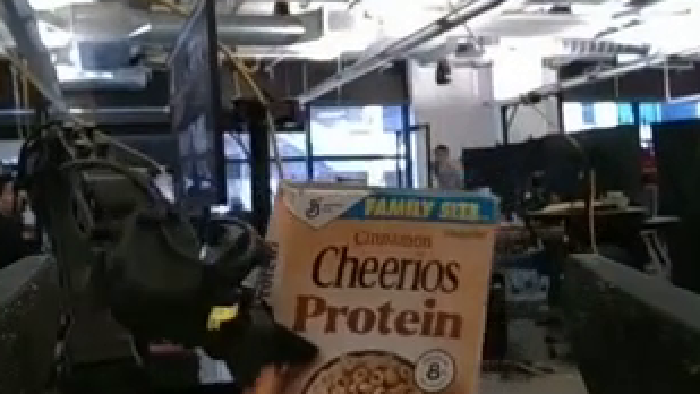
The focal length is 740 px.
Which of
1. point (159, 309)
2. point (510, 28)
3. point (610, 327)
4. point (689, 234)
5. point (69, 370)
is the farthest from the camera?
point (510, 28)

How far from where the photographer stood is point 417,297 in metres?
0.678

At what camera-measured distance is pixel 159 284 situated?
0.542m

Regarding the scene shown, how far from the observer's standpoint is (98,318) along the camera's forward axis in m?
0.675

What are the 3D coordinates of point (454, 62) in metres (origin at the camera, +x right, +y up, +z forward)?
(0.739, 0.984, 5.419)

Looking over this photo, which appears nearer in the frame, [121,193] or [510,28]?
[121,193]

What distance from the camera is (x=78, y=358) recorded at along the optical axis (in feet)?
2.204

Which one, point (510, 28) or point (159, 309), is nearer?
point (159, 309)

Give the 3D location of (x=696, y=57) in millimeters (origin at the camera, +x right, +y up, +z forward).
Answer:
(2555, 1048, 5767)

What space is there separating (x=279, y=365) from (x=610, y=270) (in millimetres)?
533

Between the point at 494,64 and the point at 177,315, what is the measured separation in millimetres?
5224

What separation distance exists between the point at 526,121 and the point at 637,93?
88.4 centimetres

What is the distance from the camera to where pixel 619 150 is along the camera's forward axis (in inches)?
179.63

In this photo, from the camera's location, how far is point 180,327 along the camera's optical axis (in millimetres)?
559

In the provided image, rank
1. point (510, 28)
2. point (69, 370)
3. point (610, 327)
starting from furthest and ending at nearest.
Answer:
point (510, 28)
point (69, 370)
point (610, 327)

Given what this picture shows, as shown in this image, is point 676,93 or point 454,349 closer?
point 454,349

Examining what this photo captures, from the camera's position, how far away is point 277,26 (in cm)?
519.5

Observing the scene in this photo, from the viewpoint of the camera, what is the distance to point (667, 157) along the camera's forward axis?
4.666 metres

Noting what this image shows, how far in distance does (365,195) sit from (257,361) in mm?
171

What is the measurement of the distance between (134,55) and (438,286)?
469.5cm

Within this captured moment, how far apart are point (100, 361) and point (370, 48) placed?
4865mm

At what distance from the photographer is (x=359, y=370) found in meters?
0.647

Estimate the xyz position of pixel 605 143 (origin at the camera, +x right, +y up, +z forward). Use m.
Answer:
(1.504, 0.325, 4.581)
